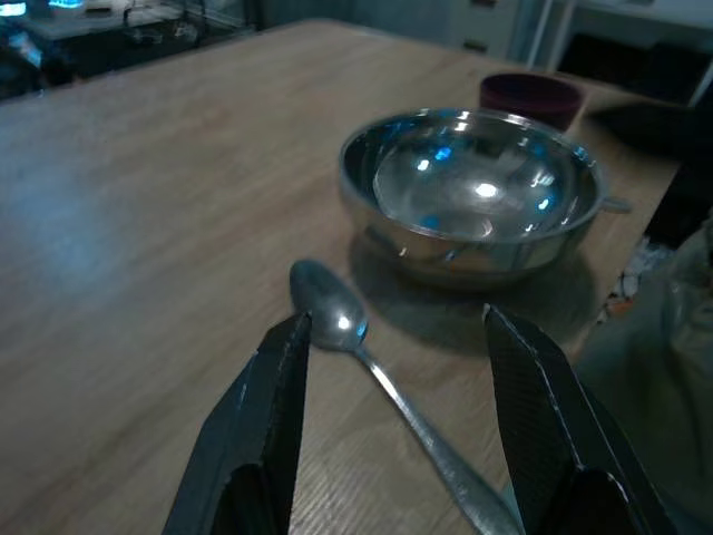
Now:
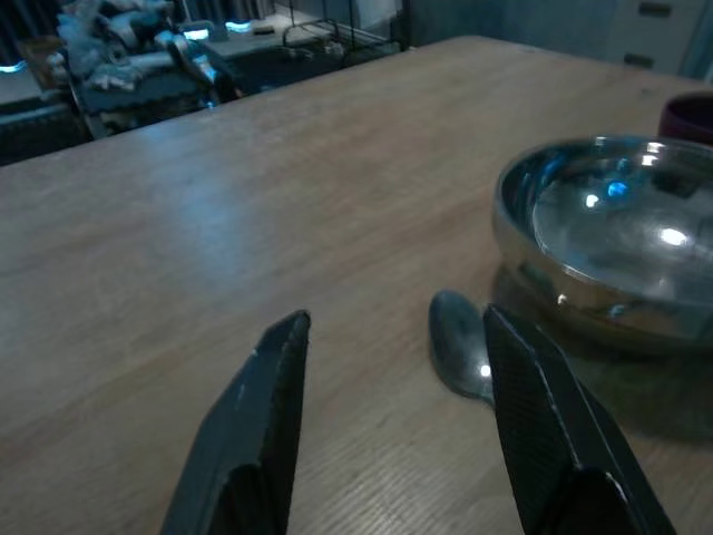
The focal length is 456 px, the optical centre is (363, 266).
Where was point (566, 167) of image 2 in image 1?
[400, 137]
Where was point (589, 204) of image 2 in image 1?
[422, 169]
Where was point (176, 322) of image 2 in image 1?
[21, 325]
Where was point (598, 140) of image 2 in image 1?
[423, 111]
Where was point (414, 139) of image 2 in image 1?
[270, 121]
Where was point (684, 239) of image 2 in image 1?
[496, 191]
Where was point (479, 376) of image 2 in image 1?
[339, 330]
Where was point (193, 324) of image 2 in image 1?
[42, 325]
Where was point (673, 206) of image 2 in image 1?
[487, 166]
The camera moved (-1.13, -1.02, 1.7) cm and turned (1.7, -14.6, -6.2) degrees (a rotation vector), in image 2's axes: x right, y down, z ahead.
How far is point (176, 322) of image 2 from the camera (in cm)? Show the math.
In image 1: (21, 325)
Lens distortion: small
Without the rotation = (21, 325) rotated by (-1.7, 14.6, 6.2) degrees = (171, 303)
Shift in y = 303 - 322 = -19 px
Pixels from centre = 303 - 266 = 37 px
Depth = (focal length * move down - pixels from centre * move ahead) / shift = (456 * (-1.02) - 37 * 1.7) / (-19) = (-465.12 - 62.9) / (-19) = -528.02 / (-19) = 27.8 cm
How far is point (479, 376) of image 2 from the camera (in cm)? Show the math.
In image 1: (339, 330)
Lens distortion: small
Without the rotation = (339, 330) rotated by (-1.7, 14.6, 6.2) degrees = (449, 349)
Shift in x = 449 - 479 = -30 px
Pixels from centre = 449 - 363 = 86 px
Depth = (focal length * move right - pixels from centre * move ahead) / shift = (456 * (-1.13) - 86 * 1.7) / (-30) = (-515.28 - 146.2) / (-30) = -661.48 / (-30) = 22.0 cm
